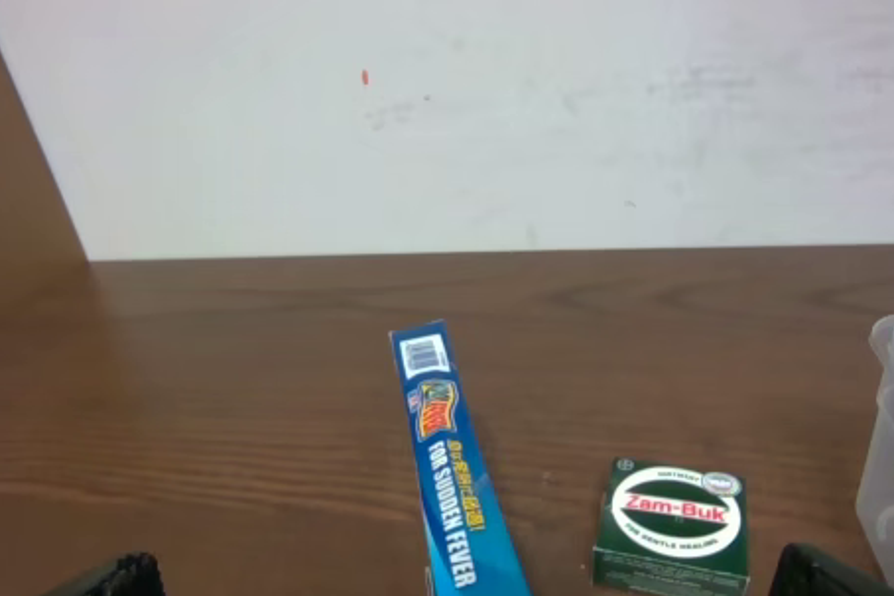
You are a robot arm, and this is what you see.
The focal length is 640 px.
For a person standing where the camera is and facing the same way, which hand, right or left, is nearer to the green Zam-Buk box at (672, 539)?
Right.

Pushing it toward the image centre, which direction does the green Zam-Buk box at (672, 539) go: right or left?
Left.

